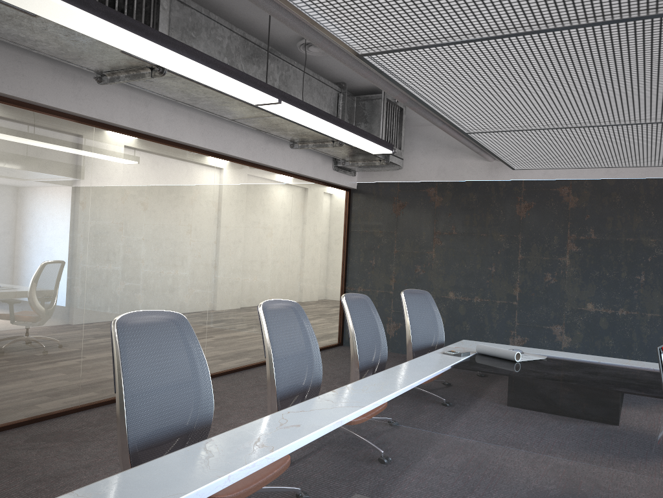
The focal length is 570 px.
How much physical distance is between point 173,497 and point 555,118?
9.73 ft

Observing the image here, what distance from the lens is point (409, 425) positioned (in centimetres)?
238

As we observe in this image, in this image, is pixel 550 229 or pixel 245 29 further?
pixel 550 229

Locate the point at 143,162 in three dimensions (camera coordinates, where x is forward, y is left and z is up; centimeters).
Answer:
(532, 174, 80)

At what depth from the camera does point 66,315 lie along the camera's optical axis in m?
4.68

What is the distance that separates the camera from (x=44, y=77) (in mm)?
4299

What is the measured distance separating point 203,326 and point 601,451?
4631 millimetres

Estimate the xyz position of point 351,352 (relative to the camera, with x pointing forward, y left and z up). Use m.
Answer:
(3.76, -0.13, -0.68)

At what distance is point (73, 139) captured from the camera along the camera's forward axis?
4.67 meters

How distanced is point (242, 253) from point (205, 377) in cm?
426

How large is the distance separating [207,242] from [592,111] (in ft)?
13.4

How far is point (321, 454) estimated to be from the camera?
1.99 m

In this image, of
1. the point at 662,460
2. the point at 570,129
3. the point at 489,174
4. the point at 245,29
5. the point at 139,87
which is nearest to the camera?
the point at 662,460

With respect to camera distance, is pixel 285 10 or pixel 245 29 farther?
pixel 245 29

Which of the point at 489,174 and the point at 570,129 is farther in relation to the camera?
the point at 489,174

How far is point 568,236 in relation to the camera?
7.41 meters

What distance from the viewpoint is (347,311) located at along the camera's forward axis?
12.5ft

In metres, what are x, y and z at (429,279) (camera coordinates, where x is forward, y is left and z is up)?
(8.29, -1.42, -0.44)

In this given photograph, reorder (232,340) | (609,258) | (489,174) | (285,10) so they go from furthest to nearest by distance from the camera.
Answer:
(489,174), (609,258), (232,340), (285,10)

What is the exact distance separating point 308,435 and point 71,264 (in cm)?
330

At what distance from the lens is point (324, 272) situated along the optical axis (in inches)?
330

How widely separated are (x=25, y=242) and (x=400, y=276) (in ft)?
17.6

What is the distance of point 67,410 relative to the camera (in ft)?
15.5
